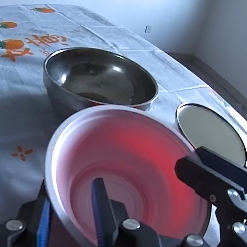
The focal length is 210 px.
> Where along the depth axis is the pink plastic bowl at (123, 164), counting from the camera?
Around 175 mm.
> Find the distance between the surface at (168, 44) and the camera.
Around 2860 mm.
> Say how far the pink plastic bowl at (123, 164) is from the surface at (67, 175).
Around 51 mm.
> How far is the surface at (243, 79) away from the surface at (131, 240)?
Around 3379 mm.
